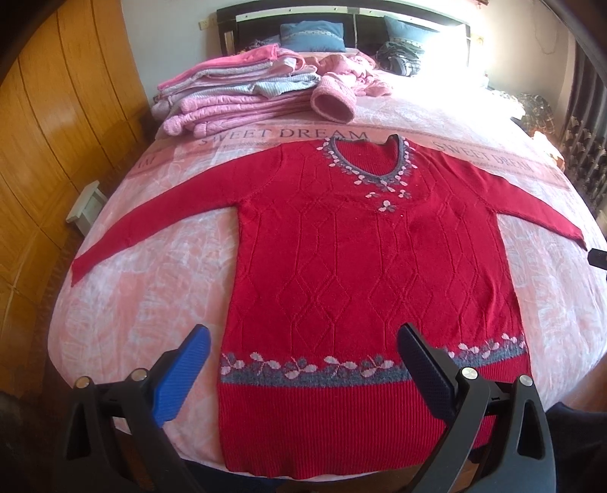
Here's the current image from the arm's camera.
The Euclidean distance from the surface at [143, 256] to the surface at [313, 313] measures 11.2 in.
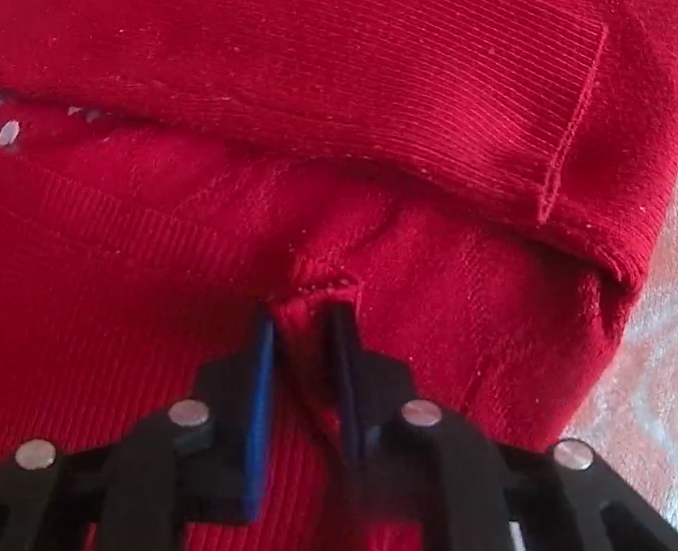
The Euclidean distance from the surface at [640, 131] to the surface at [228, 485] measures 5.6 in.
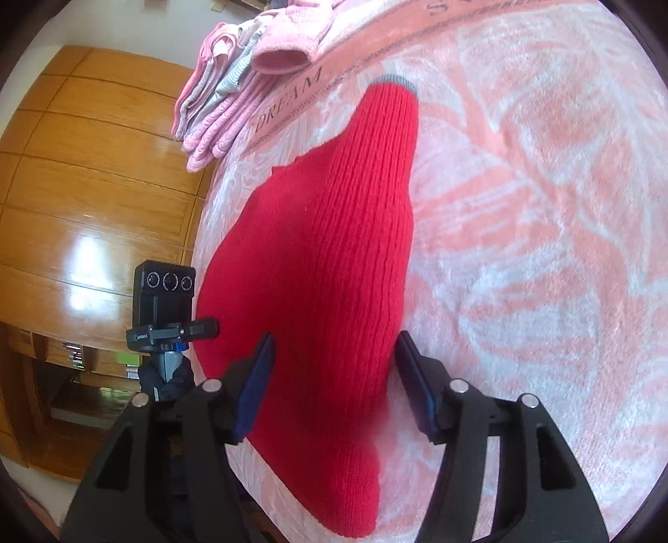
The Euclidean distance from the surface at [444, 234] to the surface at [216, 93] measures 22.7 in.
